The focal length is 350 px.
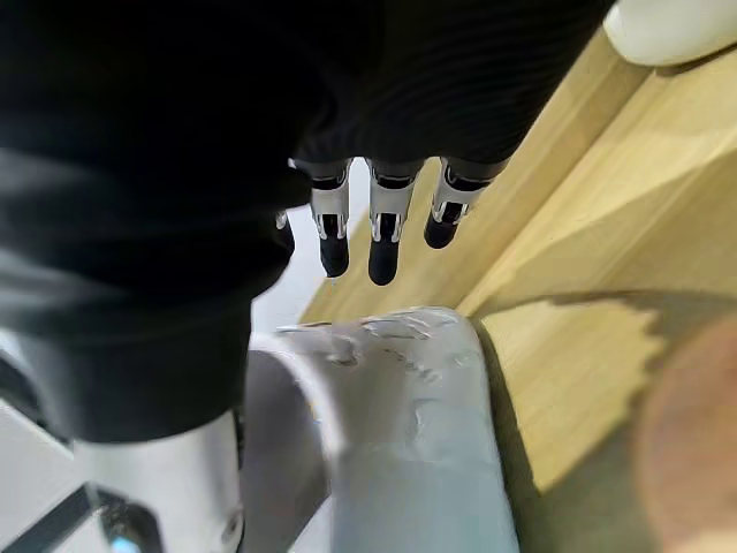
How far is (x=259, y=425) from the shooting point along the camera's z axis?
0.408ft

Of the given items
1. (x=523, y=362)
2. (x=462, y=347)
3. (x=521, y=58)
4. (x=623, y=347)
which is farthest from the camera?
(x=462, y=347)

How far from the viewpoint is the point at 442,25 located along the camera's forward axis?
44 mm

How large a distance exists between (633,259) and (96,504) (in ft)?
0.452

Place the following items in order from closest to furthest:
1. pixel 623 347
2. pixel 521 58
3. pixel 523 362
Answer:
pixel 521 58
pixel 623 347
pixel 523 362

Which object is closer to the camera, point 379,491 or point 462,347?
point 379,491

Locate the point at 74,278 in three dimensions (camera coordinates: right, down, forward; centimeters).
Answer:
(-3.6, -0.1, 4.4)

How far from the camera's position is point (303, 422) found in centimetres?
13.0

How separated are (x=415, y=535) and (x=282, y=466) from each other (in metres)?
0.062

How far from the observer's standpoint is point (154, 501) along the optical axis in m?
0.061

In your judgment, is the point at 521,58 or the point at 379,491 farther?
the point at 379,491

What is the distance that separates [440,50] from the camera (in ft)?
0.155

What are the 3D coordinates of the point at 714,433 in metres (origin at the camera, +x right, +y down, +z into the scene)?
(0.065, 0.026, 0.061)

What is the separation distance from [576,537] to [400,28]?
0.099 metres

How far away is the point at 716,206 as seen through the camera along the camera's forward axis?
8.4 centimetres

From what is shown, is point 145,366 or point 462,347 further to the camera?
point 462,347

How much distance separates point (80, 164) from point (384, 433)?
0.312 feet

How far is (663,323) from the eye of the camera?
0.264 ft

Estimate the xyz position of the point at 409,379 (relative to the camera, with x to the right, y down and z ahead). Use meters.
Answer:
(0.019, 0.033, 0.128)

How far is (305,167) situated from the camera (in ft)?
0.324

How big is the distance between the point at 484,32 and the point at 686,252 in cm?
7.9

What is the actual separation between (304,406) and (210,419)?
73 millimetres

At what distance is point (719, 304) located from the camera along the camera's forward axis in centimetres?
7.2
